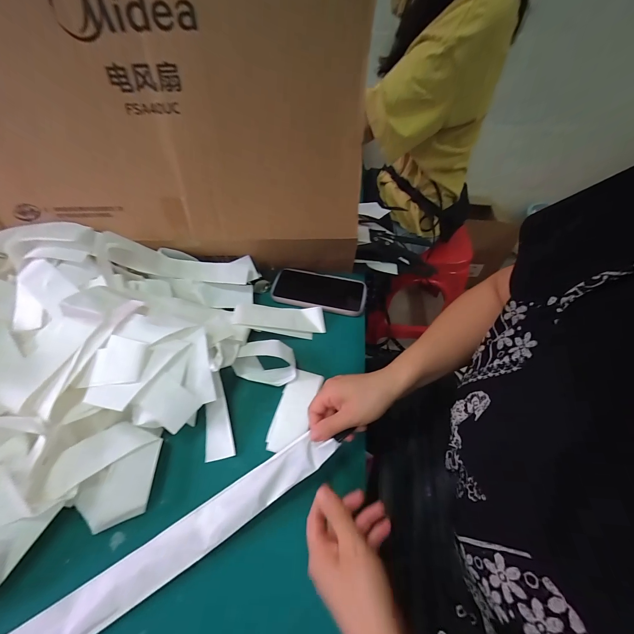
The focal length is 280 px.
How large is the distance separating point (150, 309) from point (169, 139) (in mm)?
247

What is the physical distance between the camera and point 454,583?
1.097 feet

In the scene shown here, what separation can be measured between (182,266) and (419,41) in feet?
1.96

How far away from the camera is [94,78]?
362 millimetres

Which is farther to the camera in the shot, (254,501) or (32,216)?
(32,216)

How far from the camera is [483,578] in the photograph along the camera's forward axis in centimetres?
20.7

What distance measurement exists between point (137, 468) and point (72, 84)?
0.49 metres

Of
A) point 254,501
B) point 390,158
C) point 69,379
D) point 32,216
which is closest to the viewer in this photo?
point 254,501

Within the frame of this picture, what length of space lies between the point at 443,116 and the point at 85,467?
83.3cm

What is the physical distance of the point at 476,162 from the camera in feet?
4.86

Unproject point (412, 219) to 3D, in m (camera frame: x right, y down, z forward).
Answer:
(0.293, -0.298, 0.854)

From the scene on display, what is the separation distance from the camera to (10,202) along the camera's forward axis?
439 mm

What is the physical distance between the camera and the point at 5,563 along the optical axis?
0.28 meters

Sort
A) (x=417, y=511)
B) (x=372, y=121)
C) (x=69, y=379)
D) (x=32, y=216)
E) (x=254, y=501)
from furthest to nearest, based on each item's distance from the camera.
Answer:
1. (x=372, y=121)
2. (x=32, y=216)
3. (x=417, y=511)
4. (x=69, y=379)
5. (x=254, y=501)

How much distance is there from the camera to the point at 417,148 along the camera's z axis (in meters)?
0.65

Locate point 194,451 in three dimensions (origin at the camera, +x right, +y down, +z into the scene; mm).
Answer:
(-160, 175, 365)

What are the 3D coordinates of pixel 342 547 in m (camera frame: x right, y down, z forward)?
(0.022, 0.202, 0.246)

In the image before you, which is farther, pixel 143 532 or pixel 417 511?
pixel 417 511

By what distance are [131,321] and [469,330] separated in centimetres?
43.7

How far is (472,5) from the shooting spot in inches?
18.47

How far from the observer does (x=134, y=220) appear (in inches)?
18.17

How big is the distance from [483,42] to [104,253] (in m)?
0.76

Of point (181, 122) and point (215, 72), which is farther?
point (181, 122)
